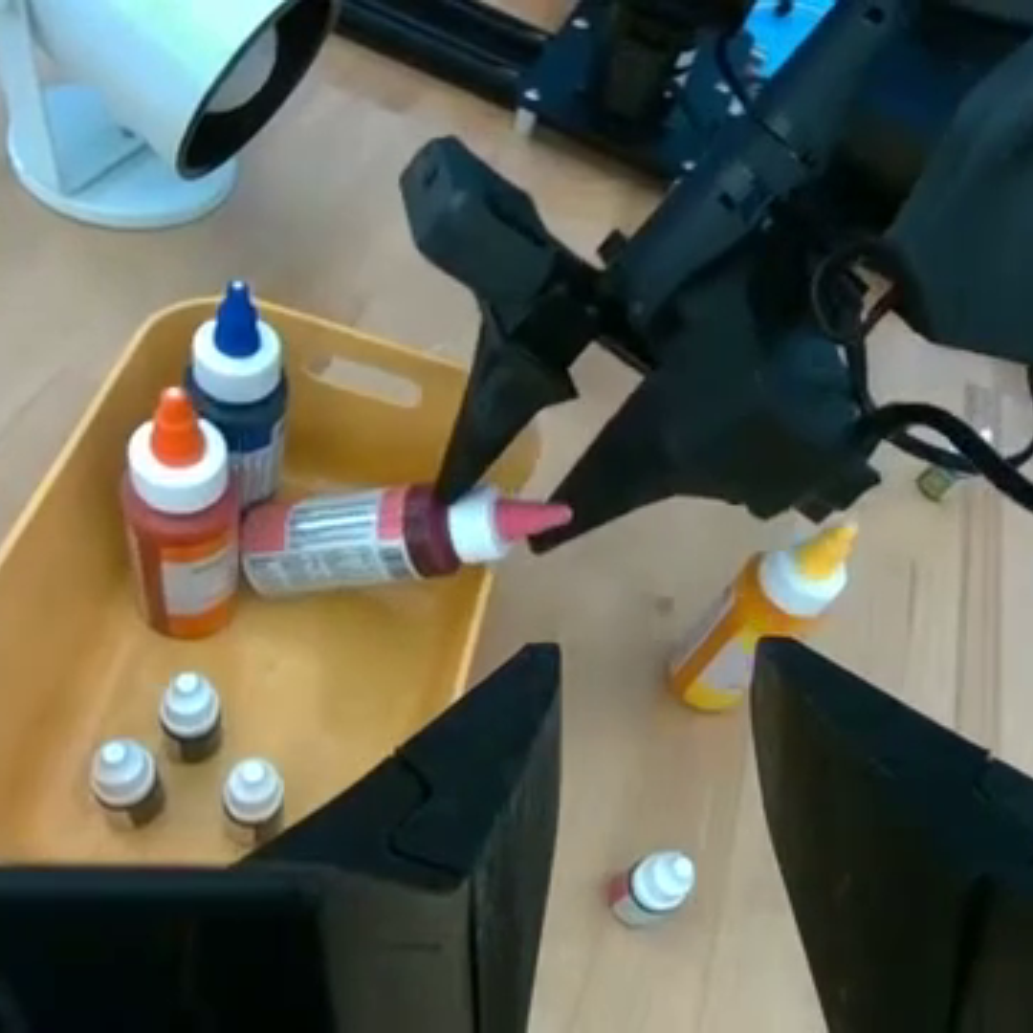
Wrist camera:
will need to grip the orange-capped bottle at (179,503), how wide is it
3.2 centimeters
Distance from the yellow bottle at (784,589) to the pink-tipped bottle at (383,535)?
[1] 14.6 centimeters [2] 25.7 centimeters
[1] 14.6 centimeters
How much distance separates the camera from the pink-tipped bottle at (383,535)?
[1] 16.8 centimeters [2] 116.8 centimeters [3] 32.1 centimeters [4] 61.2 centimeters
[3] 32.1 centimeters
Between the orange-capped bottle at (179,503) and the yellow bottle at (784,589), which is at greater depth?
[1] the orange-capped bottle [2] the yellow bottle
[2] the yellow bottle
